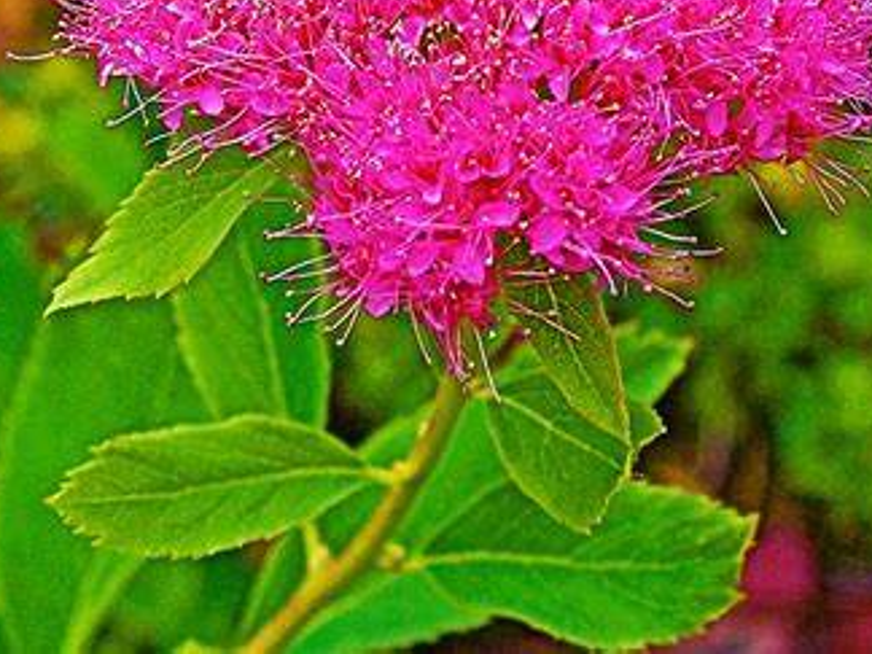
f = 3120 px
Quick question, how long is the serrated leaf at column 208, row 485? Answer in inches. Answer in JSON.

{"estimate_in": 0.7}

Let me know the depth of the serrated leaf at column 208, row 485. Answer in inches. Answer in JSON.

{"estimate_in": 7.5}

